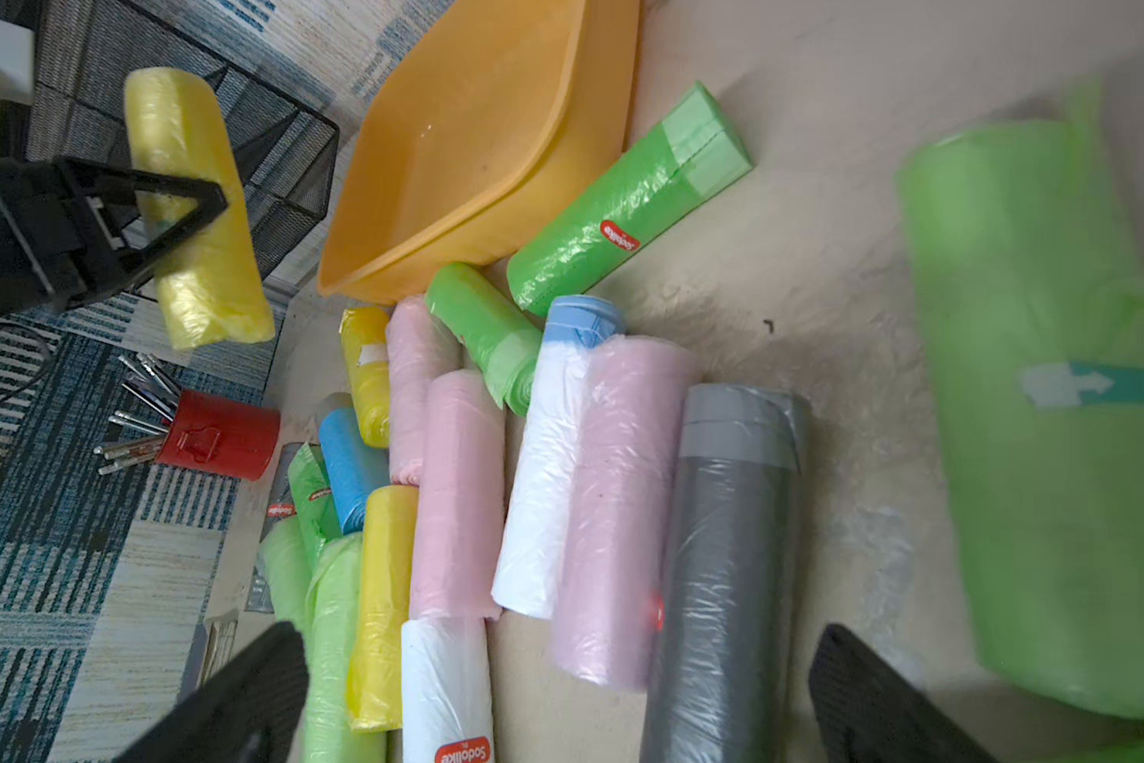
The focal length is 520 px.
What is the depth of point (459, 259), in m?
0.40
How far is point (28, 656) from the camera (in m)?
0.61
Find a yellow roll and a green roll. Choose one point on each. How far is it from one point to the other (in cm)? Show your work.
Yellow roll: pixel (374, 686), depth: about 29.7 cm
Green roll: pixel (688, 157), depth: about 25.4 cm
Gap across the image: about 31.4 cm
Depth gap = 29.7 - 25.4 = 4.3 cm
Total distance = sqrt(gap across the image^2 + depth gap^2) = sqrt(31.4^2 + 4.3^2) = 31.7 cm
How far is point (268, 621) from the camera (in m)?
0.53
